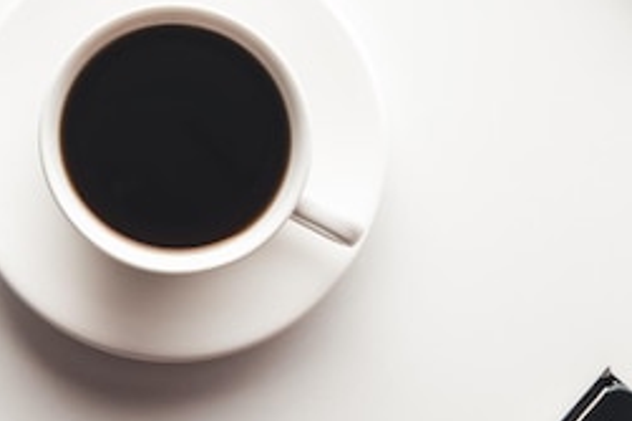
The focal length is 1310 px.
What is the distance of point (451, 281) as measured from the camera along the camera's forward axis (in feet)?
2.39

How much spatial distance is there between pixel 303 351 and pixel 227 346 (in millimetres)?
66

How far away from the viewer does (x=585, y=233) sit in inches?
29.1

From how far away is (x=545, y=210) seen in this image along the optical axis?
73 cm

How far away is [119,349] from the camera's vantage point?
659 mm

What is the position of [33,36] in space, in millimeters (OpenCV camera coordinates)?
(-143, -88, 653)

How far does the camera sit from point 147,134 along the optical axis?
64 centimetres

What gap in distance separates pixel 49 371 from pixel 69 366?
11mm

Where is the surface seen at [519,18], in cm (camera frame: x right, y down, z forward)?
(11, -10, 73)

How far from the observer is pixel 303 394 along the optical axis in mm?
719

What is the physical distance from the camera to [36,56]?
25.8 inches

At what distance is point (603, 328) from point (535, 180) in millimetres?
90

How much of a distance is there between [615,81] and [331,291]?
0.19m

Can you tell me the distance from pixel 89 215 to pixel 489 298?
0.24 m

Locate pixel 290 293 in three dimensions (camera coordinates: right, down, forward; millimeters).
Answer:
(-13, 42, 666)

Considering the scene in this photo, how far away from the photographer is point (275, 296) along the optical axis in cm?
66

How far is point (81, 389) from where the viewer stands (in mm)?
704

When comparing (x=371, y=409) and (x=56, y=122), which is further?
(x=371, y=409)

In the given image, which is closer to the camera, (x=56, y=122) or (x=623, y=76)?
(x=56, y=122)

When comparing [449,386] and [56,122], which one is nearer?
[56,122]

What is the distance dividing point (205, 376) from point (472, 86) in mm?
214
